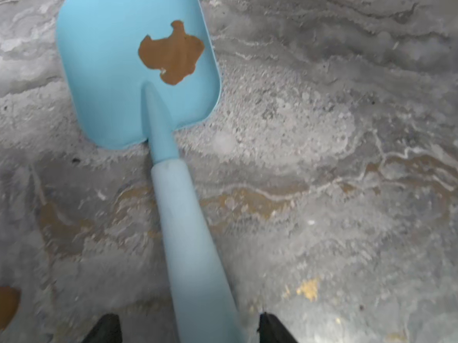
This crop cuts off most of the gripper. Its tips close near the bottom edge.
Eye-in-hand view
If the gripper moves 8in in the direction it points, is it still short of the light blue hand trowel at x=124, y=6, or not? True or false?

False.

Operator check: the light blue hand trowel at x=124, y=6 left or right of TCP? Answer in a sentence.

The answer is left.

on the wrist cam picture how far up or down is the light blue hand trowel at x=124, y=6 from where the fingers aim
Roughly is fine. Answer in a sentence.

Shift 4in up to line up.

